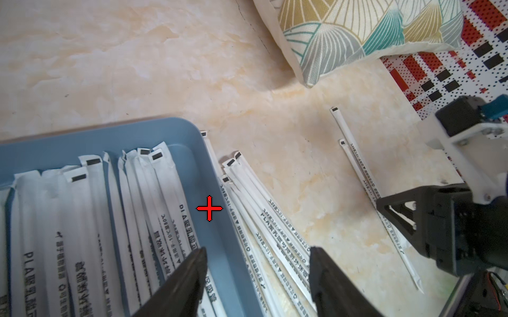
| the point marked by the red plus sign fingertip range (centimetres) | 10.7 |
